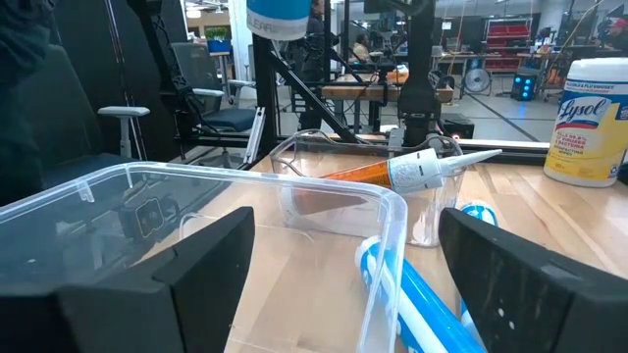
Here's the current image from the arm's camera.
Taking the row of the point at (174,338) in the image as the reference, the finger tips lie above it.
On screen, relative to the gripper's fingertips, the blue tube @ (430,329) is lower.
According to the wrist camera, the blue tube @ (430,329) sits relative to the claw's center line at 139 mm down.
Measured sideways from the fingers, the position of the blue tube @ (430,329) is 78 mm right.
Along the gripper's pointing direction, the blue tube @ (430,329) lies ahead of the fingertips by 91 mm.
